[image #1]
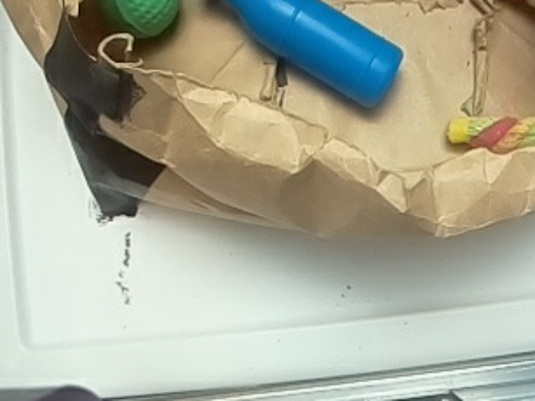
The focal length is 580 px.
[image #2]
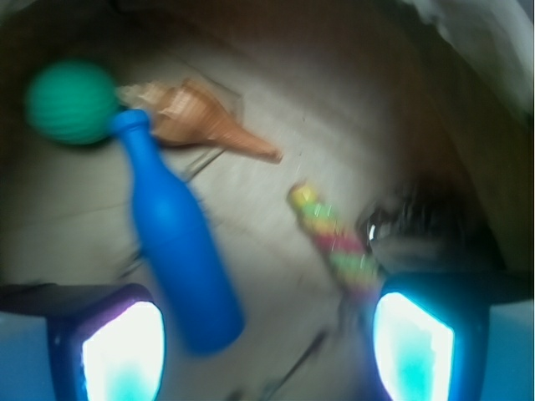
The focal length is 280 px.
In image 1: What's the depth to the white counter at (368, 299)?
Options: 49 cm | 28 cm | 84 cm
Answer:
28 cm
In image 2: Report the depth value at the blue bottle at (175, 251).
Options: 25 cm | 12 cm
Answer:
12 cm
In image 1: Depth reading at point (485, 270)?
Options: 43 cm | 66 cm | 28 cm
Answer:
28 cm
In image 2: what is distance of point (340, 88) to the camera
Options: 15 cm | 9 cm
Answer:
15 cm
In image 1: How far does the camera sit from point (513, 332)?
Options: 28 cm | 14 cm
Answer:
28 cm
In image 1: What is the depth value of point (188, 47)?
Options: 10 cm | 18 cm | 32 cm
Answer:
32 cm
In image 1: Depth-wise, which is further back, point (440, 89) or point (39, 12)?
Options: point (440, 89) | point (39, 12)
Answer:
point (440, 89)
